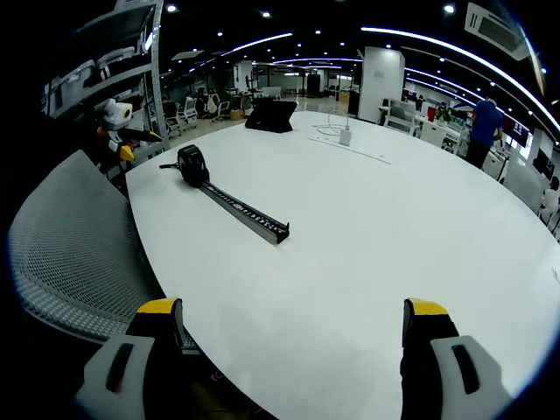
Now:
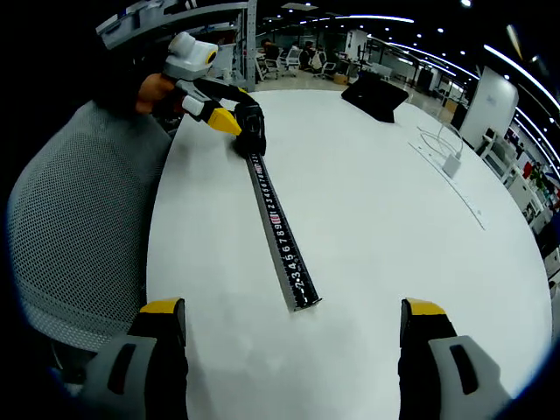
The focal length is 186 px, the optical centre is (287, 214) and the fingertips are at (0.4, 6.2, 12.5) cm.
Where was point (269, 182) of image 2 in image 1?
[224, 193]
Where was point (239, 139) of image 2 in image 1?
[187, 174]
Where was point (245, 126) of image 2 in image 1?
[192, 161]
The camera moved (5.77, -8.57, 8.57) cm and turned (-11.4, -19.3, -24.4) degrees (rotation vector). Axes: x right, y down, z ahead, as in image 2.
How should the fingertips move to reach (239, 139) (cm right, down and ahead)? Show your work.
Match in image 1: (187, 174)
Lens distortion: too large to triangulate
Estimated depth ≈ 28.1 cm
Right of the camera ≈ -7.9 cm
Down from the camera ≈ -12.4 cm
Offset = (right, down, depth) - fingertips = (-7.9, -12.4, 28.1) - (0.4, 6.2, 12.5) = (-8.3, -18.6, 15.6) cm
Between the fingers? no
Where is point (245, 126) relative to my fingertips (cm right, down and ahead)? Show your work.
Match in image 1: (192, 161)
Lens distortion: too large to triangulate
Estimated depth ≈ 26.2 cm
Right of the camera ≈ -6.5 cm
Down from the camera ≈ -13.8 cm
Offset = (right, down, depth) - fingertips = (-6.5, -13.8, 26.2) - (0.4, 6.2, 12.5) = (-6.9, -20.0, 13.7) cm
Between the fingers? no
